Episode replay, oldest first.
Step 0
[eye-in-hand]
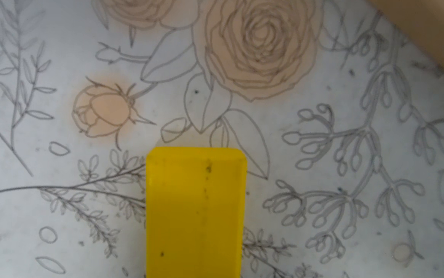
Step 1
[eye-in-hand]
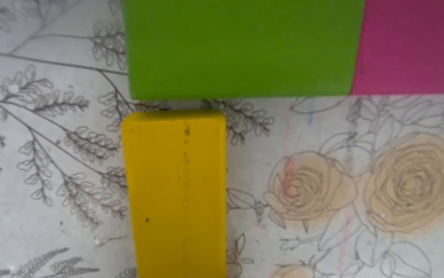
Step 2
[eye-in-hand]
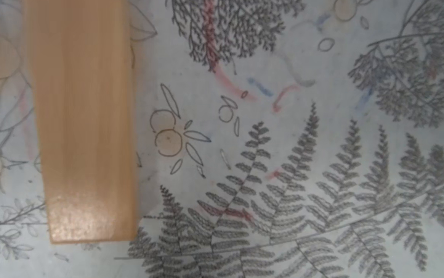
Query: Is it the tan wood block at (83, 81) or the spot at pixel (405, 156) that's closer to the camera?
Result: That's the tan wood block at (83, 81).
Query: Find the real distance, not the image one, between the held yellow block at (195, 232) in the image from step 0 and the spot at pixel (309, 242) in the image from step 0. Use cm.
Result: Approximately 4.6cm.
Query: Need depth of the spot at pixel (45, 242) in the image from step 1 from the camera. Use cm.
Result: Close to 8.7cm.
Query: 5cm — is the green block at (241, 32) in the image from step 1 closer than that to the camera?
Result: no
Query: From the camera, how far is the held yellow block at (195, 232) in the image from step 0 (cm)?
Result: About 7.4cm from the camera.
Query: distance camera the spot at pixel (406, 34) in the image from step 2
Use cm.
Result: That's 11.1cm.
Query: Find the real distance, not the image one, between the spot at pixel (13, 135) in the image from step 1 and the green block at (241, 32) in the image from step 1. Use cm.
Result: About 7.7cm.
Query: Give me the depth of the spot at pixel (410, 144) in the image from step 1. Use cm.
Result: Around 10.1cm.
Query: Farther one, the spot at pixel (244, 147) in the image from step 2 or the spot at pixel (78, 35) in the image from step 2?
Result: I think the spot at pixel (244, 147) in the image from step 2.
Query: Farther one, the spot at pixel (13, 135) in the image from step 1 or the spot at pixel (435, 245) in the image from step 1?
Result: The spot at pixel (435, 245) in the image from step 1, by depth.
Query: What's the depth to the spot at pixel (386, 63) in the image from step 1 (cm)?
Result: Maybe 7.7cm.
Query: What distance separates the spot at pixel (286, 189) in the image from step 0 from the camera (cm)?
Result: That's 9.2cm.
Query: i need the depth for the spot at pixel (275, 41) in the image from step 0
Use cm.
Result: 8.5cm, roughly.
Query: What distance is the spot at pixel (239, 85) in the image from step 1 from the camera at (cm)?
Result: It's about 7.1cm away.
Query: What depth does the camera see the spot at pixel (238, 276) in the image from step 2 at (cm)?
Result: That's 11.1cm.
